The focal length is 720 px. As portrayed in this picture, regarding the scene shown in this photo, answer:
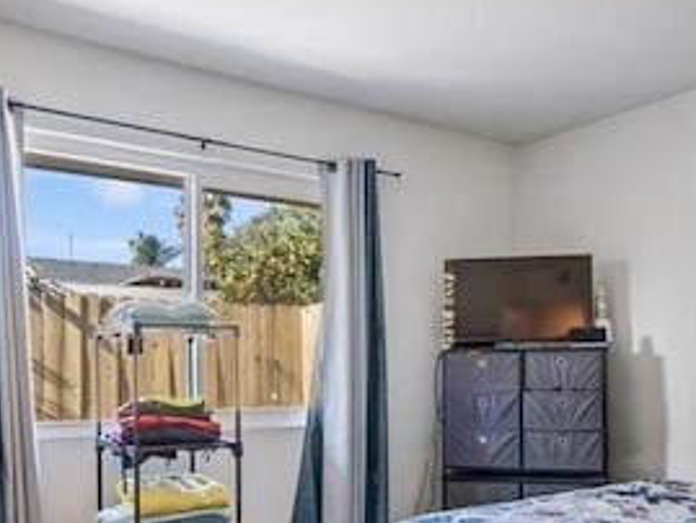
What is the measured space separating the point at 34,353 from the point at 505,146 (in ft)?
9.60

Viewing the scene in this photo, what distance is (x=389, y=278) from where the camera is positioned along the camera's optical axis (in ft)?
12.9

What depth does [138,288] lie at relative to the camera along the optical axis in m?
3.31

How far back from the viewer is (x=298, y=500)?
3403 mm

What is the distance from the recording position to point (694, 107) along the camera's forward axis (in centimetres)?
354

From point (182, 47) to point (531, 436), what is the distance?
7.68ft

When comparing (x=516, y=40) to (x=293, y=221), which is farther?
(x=293, y=221)

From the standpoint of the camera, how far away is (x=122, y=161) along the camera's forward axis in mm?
3306

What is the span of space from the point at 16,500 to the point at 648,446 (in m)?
2.89

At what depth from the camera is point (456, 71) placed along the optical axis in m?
3.42

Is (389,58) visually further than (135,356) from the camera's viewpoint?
Yes

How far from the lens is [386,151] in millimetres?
4014

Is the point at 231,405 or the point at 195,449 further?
the point at 231,405

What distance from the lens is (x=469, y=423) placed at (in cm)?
354

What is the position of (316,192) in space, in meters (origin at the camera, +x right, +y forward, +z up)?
(-0.15, 3.79, 0.32)

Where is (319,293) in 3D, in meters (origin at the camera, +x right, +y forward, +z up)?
(-0.14, 3.75, -0.18)

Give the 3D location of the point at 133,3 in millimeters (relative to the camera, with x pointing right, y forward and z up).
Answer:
(-773, 2869, 912)

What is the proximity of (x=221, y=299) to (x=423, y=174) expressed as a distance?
53.9 inches

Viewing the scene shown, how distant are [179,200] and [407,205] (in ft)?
4.10

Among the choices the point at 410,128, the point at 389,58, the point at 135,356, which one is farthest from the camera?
the point at 410,128

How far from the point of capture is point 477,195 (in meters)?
4.36

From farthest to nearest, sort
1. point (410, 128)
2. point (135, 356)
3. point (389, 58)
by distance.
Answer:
1. point (410, 128)
2. point (389, 58)
3. point (135, 356)

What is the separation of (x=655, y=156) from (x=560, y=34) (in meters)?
1.04
